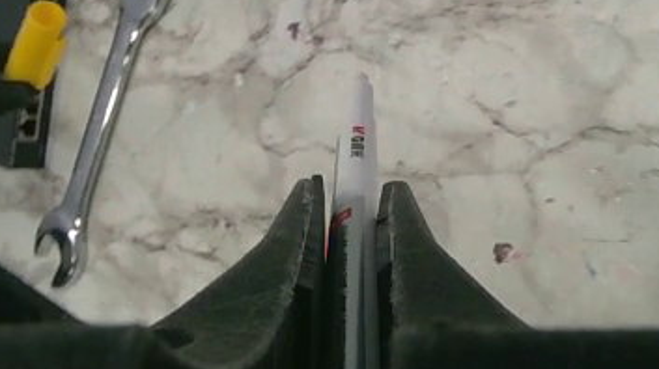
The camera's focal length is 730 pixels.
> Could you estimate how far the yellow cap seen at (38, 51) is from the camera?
23.0 cm
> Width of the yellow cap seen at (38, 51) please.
1.4 cm
